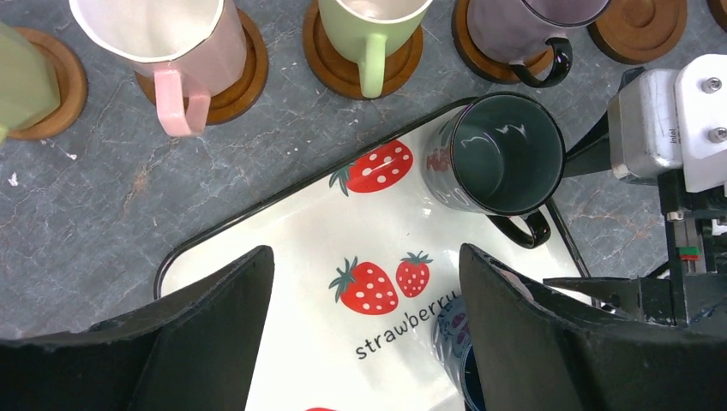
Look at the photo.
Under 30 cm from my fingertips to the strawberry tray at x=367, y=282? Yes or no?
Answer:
yes
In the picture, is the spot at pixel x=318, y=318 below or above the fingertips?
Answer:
below
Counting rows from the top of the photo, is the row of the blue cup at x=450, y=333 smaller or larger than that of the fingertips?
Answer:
larger
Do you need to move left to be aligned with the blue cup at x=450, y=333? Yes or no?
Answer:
no
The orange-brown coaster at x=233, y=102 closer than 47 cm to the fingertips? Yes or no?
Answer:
yes
